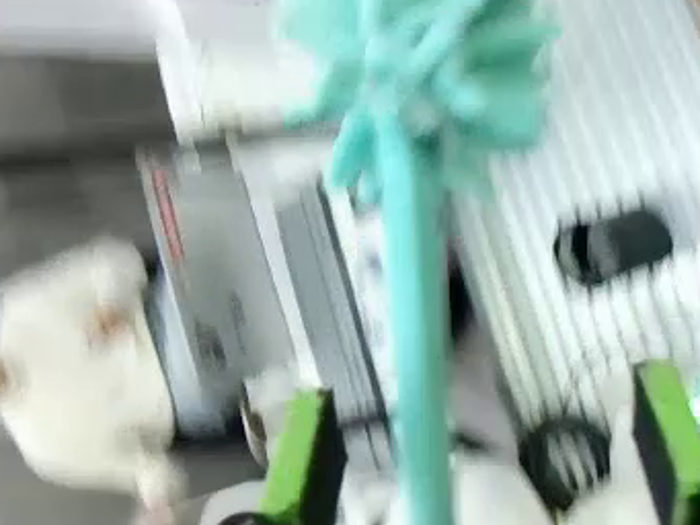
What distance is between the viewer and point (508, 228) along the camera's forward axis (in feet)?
2.63

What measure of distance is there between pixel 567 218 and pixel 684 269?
0.499 feet

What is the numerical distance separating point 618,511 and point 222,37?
0.70 metres

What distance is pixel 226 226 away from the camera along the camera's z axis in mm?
1065

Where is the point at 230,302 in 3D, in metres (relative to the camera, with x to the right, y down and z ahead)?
(-0.167, 0.057, 1.038)

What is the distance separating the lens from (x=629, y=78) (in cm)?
61.9

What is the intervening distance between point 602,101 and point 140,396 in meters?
1.29

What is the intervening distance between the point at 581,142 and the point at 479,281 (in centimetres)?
22.8

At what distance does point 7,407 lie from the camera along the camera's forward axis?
154.9cm

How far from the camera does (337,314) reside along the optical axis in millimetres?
989

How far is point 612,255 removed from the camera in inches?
22.81

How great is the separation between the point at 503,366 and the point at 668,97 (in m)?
0.39

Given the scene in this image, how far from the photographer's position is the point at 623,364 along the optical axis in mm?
672

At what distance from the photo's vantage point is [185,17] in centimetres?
89.4

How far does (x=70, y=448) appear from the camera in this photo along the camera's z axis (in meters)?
1.58

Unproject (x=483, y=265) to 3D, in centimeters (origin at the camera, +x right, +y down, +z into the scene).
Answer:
(15.1, 0.5, 84.3)

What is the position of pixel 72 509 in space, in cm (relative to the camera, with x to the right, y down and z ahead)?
(-86.9, 76.9, 214.0)

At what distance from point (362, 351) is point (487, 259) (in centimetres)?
22.4
